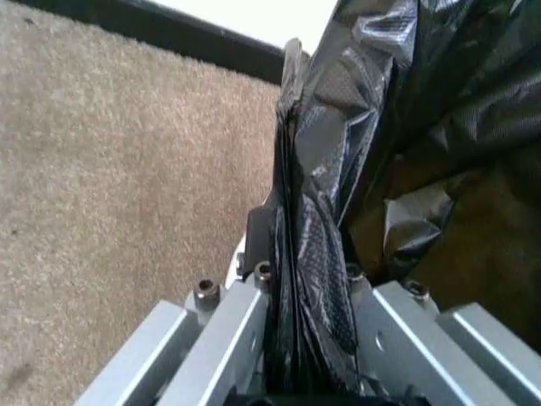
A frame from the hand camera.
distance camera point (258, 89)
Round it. Depth: 45 centimeters.
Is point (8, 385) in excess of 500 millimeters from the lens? No.
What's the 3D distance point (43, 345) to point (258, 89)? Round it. About 35 centimeters apart.
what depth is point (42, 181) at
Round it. Roughly 29 centimeters.
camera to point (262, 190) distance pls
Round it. Estimated at 41 centimeters.
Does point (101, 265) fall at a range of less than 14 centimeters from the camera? No.
